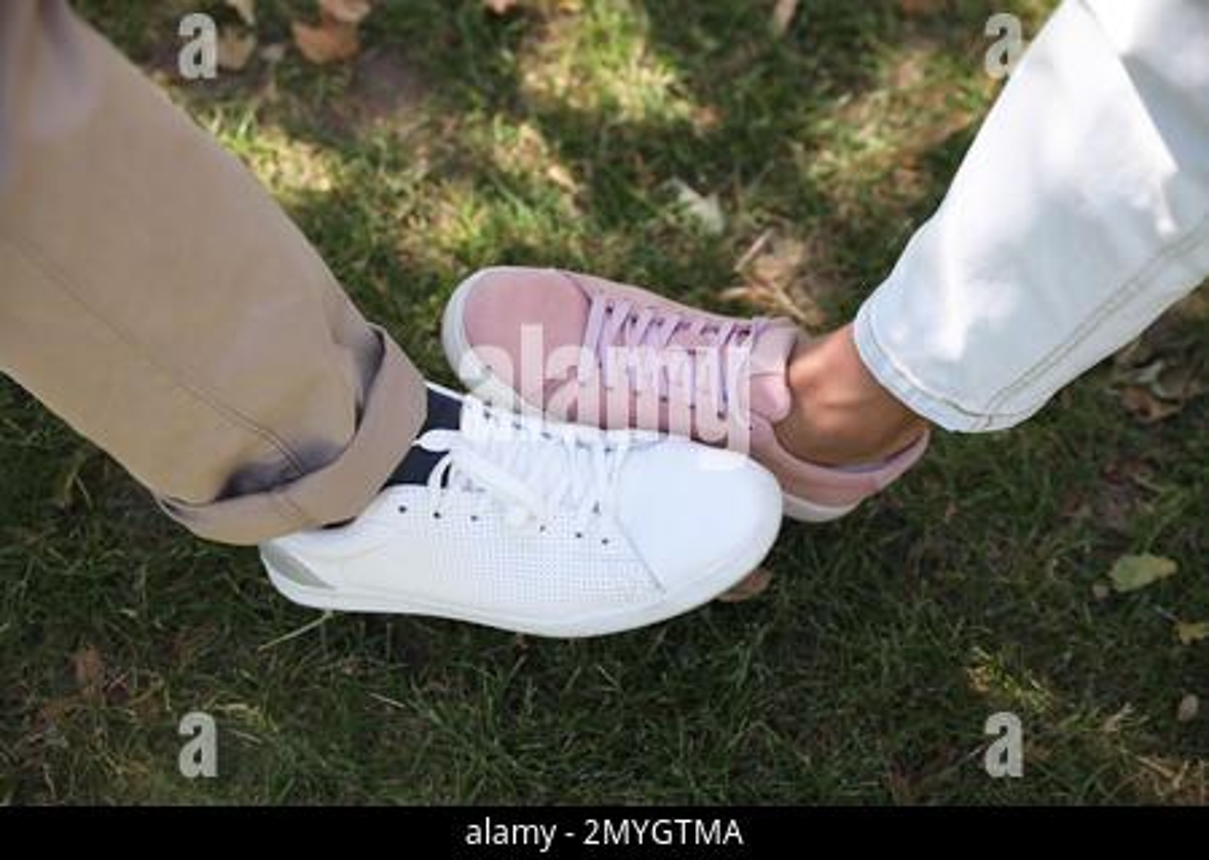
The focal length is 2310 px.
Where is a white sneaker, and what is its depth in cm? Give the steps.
Position in the image: (541, 533)
Opposite edges: (261, 554), (777, 506)
Span in the image = √((777 − 261)² + (554 − 506)²) = 518 px
True span ≈ 28.0 cm
Distance from the camera = focal length × true span ÷ span in the image = 2310 × 28.0 ÷ 518 = 124.9 cm
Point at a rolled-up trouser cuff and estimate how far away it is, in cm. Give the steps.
Position in the image: (331, 479)
Opposite edges: (221, 541), (423, 396)
Span in the image = √((423 − 221)² + (541 − 396)²) = 249 px
True span ≈ 12.4 cm
Distance from the camera = focal length × true span ÷ span in the image = 2310 × 12.4 ÷ 249 = 115.0 cm
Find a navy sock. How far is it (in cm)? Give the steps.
Position in the image: (417, 455)
Opposite edges: (404, 482), (450, 399)
Span in the image = √((450 − 404)² + (482 − 399)²) = 95 px
True span ≈ 5.1 cm
Distance from the camera = focal length × true span ÷ span in the image = 2310 × 5.1 ÷ 95 = 124.0 cm
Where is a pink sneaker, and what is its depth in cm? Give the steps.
Position in the image: (646, 374)
Opposite edges: (452, 299), (909, 466)
Span in the image = √((909 − 452)² + (466 − 299)²) = 487 px
True span ≈ 27.1 cm
Distance from the camera = focal length × true span ÷ span in the image = 2310 × 27.1 ÷ 487 = 128.5 cm
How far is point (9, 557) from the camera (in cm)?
131.4
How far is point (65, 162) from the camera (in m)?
0.96
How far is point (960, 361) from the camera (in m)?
1.08
